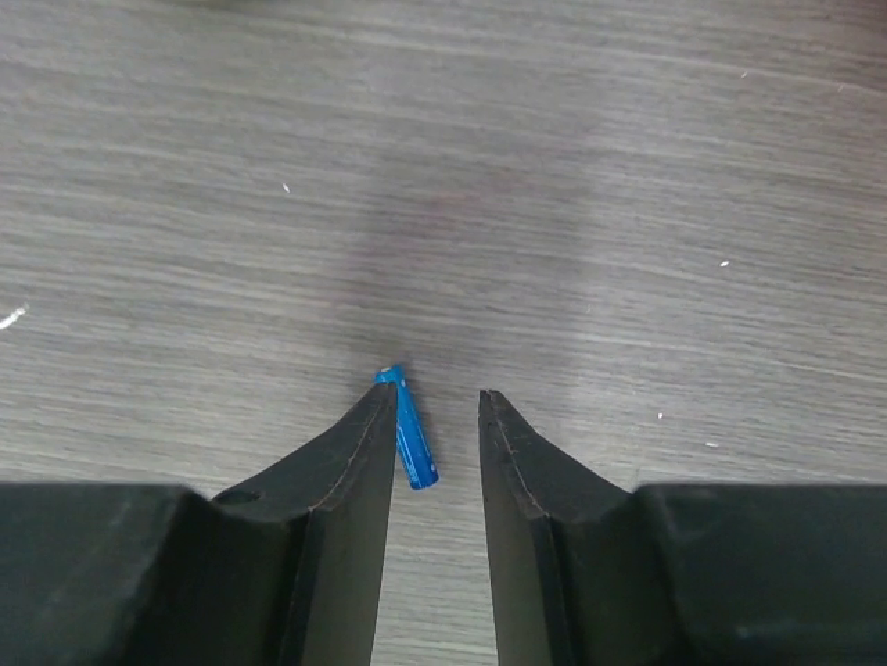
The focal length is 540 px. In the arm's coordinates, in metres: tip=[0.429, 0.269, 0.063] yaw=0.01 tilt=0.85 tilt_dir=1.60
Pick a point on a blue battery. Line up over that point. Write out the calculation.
Blue battery: pixel (413, 450)
Spot straight below the gripper: (439, 381)
Gap right in the picture ~ -0.008 m
Gap up in the picture ~ -0.022 m
Picture right, in the arm's axes = (cos(yaw), sin(yaw)) = (cos(0.01), sin(0.01)) = (1.000, 0.010)
Picture up, in the arm's axes = (-sin(yaw), cos(yaw)) = (-0.010, 1.000)
Move = gap right * picture right + gap up * picture up = -0.008 * (1.000, 0.010) + (-0.022) * (-0.010, 1.000) = (-0.008, -0.022) m
Target = tip + move = (0.429, 0.269) + (-0.008, -0.022) = (0.421, 0.247) m
Distance to move = sqrt((-0.008)**2 + (-0.022)**2) = 0.023 m
Already lined up (within 0.02 m)? 0.023 >= 0.02, so no
